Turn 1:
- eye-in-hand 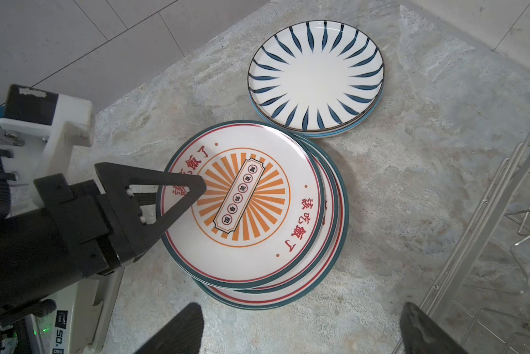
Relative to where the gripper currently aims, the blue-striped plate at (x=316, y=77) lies 3.6 cm right and 8.0 cm up.
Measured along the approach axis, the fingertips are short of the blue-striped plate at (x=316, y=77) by 31.3 cm.
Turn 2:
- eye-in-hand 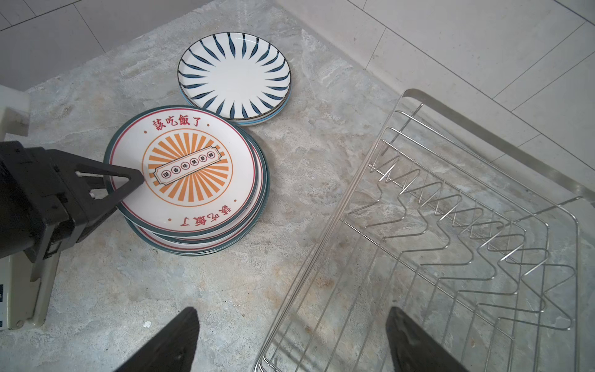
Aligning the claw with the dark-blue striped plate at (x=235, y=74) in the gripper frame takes 9.3 cm left and 11.0 cm up.
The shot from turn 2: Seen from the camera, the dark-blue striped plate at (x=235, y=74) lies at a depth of 39.5 cm.
